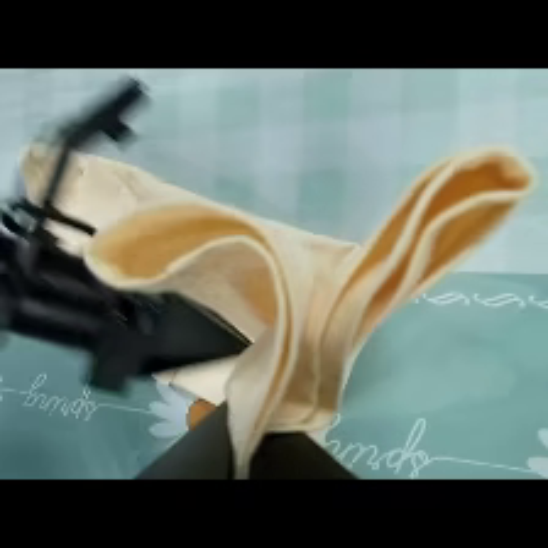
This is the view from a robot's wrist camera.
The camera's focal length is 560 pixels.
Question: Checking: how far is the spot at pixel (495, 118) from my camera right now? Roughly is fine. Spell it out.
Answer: three hundred ninety-six millimetres

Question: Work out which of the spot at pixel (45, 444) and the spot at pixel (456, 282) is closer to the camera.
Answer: the spot at pixel (456, 282)

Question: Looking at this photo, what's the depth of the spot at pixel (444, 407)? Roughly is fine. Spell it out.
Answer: four hundred fifteen millimetres

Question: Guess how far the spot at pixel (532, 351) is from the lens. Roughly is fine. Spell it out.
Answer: three hundred eighty-nine millimetres

